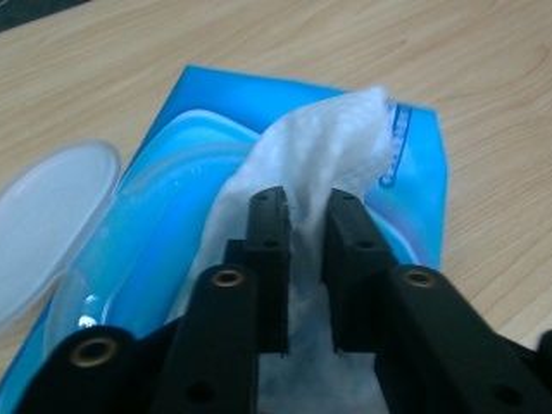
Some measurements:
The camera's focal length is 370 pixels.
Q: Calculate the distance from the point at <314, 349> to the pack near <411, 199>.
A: 69 mm
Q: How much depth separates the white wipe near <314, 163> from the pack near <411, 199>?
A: 26 mm
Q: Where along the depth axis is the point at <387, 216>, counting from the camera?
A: 123 mm
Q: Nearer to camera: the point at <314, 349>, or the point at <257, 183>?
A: the point at <314, 349>
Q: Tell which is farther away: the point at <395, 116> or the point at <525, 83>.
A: the point at <525, 83>
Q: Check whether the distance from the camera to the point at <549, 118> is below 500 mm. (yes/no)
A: yes
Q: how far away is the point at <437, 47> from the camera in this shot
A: 265 mm
